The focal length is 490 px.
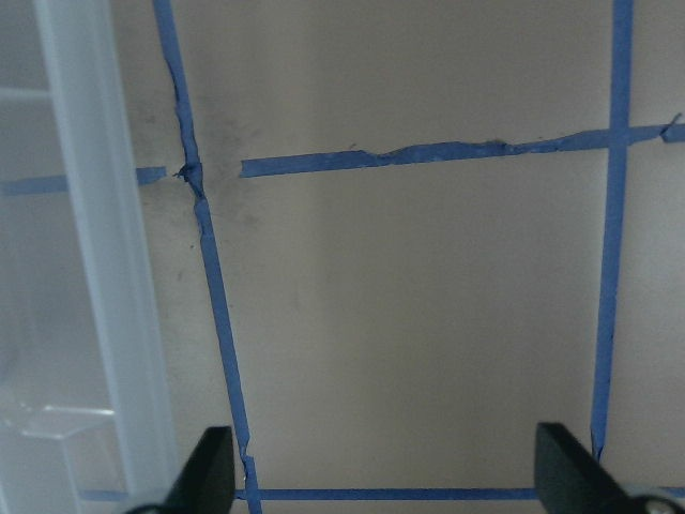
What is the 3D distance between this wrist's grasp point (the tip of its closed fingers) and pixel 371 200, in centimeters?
15.9

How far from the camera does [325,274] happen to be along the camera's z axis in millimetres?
306

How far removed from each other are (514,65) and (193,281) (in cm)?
22.7

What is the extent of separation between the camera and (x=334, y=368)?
0.326 metres

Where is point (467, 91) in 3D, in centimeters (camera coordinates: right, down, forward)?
(6.4, -8.7, 26.6)

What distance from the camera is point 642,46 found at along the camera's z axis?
25.2 cm

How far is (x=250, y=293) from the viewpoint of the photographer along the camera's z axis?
315 millimetres

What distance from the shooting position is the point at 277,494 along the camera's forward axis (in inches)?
14.31

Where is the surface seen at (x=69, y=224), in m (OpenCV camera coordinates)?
(-0.177, -0.019, 0.312)

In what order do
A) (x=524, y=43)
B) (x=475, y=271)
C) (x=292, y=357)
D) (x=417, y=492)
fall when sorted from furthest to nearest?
1. (x=417, y=492)
2. (x=292, y=357)
3. (x=475, y=271)
4. (x=524, y=43)

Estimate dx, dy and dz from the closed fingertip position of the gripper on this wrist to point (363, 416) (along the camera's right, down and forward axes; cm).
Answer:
(-0.1, 5.0, 17.6)

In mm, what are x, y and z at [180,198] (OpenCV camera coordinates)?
(-102, -33, 300)

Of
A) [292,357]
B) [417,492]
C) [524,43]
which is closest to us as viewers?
[524,43]

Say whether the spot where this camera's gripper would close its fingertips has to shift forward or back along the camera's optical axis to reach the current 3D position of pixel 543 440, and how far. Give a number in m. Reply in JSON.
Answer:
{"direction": "back", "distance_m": 0.020}

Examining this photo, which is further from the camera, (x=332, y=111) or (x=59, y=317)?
(x=59, y=317)

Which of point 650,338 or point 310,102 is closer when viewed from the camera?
point 310,102

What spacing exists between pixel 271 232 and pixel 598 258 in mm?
194

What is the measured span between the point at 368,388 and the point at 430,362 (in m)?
0.045

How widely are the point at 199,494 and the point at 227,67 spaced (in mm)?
228

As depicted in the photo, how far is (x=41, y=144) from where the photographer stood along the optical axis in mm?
297

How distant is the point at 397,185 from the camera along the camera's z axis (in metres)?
0.285

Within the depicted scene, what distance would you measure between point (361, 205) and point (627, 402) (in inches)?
8.33

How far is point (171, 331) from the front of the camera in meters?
0.329

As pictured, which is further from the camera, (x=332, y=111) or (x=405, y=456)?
(x=405, y=456)

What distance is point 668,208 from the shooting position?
27.5 cm

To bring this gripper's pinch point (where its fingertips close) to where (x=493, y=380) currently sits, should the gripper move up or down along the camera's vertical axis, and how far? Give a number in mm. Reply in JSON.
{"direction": "down", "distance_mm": 22}
